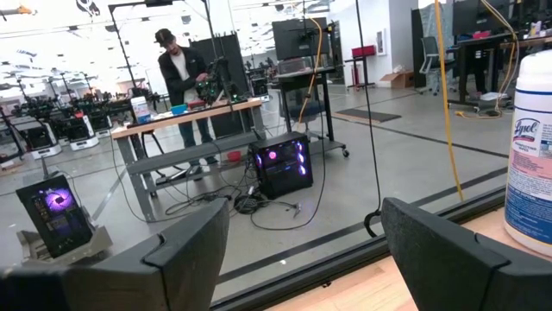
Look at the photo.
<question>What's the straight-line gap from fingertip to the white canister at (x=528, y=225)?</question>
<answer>145 mm.</answer>
